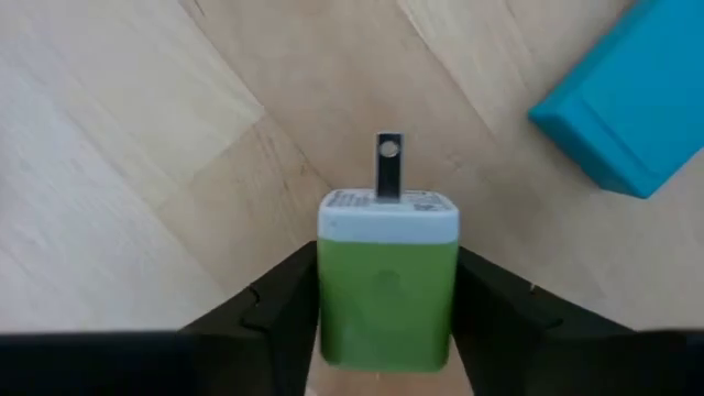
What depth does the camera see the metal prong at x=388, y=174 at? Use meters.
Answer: 0.090 m
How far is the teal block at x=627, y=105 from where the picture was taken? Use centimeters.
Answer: 8.6 cm
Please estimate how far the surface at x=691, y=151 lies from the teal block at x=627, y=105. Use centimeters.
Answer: 2.0 cm
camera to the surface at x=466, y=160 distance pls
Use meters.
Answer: 0.104 m
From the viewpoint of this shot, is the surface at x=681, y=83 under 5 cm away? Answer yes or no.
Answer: no
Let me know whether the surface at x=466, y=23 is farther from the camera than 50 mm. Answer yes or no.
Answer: yes
